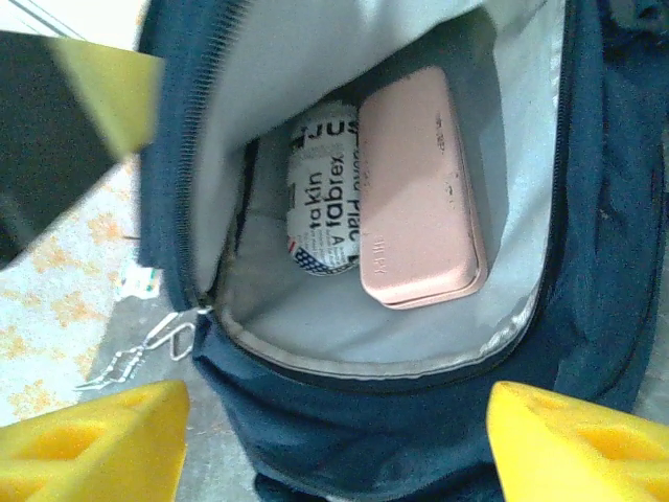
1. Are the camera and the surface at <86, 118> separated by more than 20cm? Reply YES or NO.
NO
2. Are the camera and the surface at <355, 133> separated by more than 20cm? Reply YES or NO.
YES
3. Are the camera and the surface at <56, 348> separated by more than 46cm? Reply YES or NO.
YES
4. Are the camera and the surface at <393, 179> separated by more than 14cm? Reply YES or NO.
YES
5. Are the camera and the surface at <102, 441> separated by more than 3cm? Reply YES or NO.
YES
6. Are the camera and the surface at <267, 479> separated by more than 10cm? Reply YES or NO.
YES
